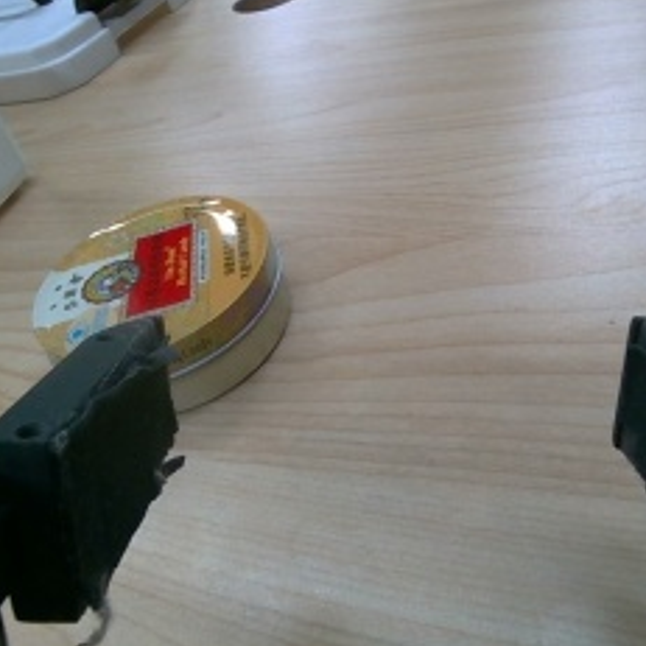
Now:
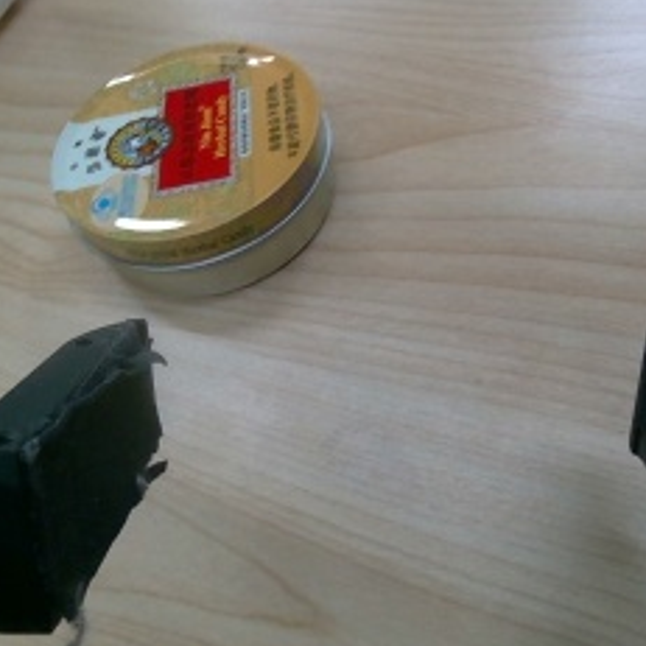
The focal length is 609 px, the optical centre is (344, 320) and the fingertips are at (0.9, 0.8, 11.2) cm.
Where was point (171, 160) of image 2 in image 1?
[139, 292]
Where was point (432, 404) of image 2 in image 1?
[387, 487]
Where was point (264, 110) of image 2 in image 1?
[220, 244]
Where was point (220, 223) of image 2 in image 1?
[180, 337]
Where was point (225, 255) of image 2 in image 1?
[187, 369]
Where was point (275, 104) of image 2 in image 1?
[230, 238]
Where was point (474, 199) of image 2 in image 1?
[416, 304]
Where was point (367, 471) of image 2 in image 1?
[328, 559]
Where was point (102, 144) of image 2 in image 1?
[79, 286]
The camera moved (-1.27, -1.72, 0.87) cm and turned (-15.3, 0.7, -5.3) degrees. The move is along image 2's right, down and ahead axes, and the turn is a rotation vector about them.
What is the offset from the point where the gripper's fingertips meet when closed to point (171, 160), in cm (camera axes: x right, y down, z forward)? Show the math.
In image 1: (139, 292)
Lens distortion: small
Without the rotation = (139, 292) rotated by (15.3, -0.7, 5.3) degrees = (131, 102)
Shift in y = 102 − 160 = -58 px
Pixels from centre = 102 − 320 = -218 px
Depth = (focal length × move down − pixels from centre × move ahead) / shift = (609 × (-1.72) − (-218) × 0.87) / (-58) = (-1047.48 − (-189.66)) / (-58) = -857.82 / (-58) = 14.8 cm
Right of the camera = (x − centre x) × depth / focal length = (171 − 344) × 14.8 / 609 = -4.2 cm
Down from the camera = (y − centre y) × depth / focal length = (160 − 320) × 14.8 / 609 = -3.9 cm
From the fingertips = (right, down, depth) − fingertips = (-4.2, -3.9, 14.8) − (0.9, 0.8, 11.2) = (-5.1, -4.7, 3.6) cm
Would closing now pinch that exact spot? no
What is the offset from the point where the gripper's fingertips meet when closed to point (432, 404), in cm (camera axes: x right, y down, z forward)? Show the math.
In image 1: (387, 487)
Lens distortion: small
Without the rotation = (387, 487) rotated by (15.3, -0.7, 5.3) degrees = (370, 323)
Shift in y = 323 − 404 = -81 px
Pixels from centre = 323 − 320 = 3 px
Depth = (focal length × move down − pixels from centre × move ahead) / shift = (609 × (-1.72) − 3 × 0.87) / (-81) = (-1047.48 − 2.61) / (-81) = -1050.09 / (-81) = 13.0 cm
Right of the camera = (x − centre x) × depth / focal length = (432 − 344) × 13.0 / 609 = 1.9 cm
Down from the camera = (y − centre y) × depth / focal length = (404 − 320) × 13.0 / 609 = 1.8 cm
From the fingertips = (right, down, depth) − fingertips = (1.9, 1.8, 13.0) − (0.9, 0.8, 11.2) = (1.0, 1.0, 1.8) cm
Would closing now pinch that exact spot? maybe
